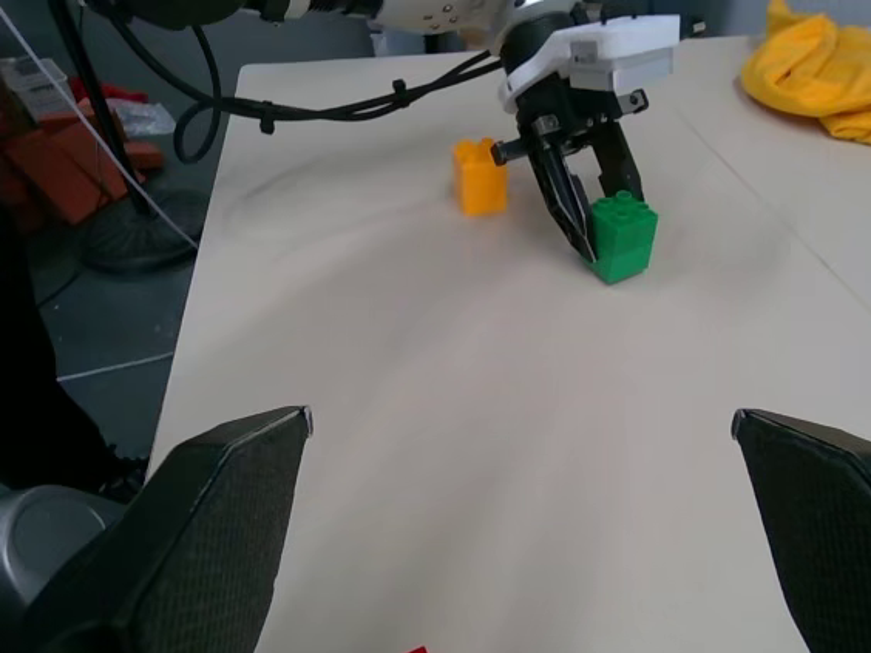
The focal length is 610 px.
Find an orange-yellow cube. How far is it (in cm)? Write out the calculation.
Pixel: (479, 178)
Edge pixels: (479, 143), (482, 214)
Span in the image = √((482 − 479)² + (214 − 143)²) = 71 px
True span ≈ 4.5 cm
Depth = focal length × true span / span in the image = 610 × 4.5 / 71 = 38.7 cm
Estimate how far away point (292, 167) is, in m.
0.463
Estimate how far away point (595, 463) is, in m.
0.271
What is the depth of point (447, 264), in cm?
37.5
